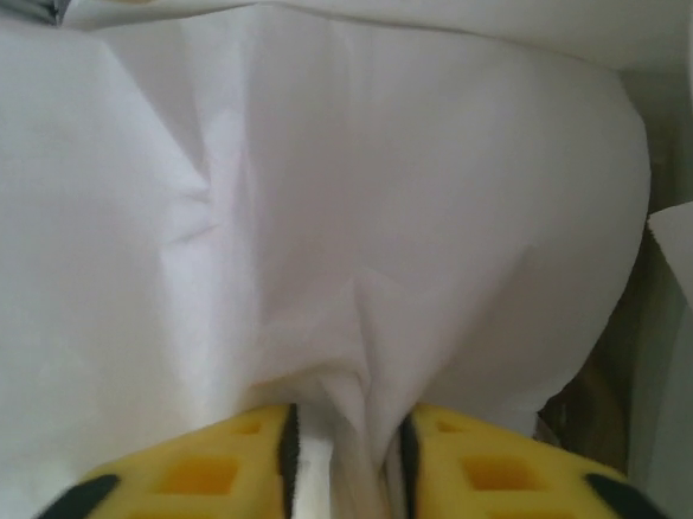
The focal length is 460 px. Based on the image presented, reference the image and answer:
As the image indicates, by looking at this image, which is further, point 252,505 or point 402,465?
point 402,465

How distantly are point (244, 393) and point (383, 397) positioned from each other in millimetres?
26

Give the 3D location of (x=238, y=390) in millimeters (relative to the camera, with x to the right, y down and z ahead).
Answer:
(-20, 25, 87)

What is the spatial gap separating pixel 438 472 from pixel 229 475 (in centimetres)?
3.2

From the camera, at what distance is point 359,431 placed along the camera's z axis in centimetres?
7.8

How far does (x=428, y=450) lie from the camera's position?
7.2 cm

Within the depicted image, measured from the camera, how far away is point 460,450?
0.071 metres

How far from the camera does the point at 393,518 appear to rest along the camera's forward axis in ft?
0.257

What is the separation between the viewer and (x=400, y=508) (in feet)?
0.257

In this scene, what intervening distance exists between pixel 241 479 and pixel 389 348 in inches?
1.28

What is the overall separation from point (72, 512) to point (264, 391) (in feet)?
0.115

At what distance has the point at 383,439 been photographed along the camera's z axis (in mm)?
80

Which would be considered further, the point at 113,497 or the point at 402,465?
the point at 402,465

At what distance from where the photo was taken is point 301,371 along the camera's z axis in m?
0.083

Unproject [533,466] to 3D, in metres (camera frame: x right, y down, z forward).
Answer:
(0.027, 0.030, 0.068)

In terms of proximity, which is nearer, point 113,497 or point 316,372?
point 113,497

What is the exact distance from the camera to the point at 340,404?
0.262 ft

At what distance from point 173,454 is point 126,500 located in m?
0.012

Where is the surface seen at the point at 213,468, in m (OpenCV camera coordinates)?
(-0.021, 0.032, 0.072)

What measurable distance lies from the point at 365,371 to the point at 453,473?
2.2cm

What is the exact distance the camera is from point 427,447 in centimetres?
7.2
